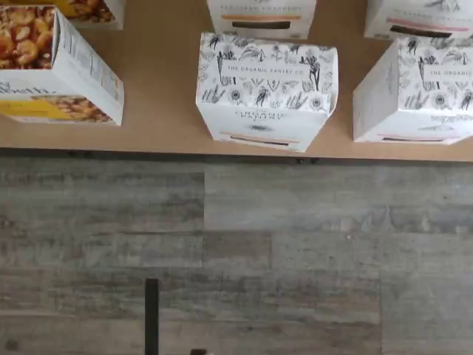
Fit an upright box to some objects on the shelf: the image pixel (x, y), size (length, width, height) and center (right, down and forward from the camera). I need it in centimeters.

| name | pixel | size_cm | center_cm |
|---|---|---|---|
| white patterned cardboard box | [259, 92] | [12.1, 6.7, 19.2] | [3.0, -7.7, 47.8] |

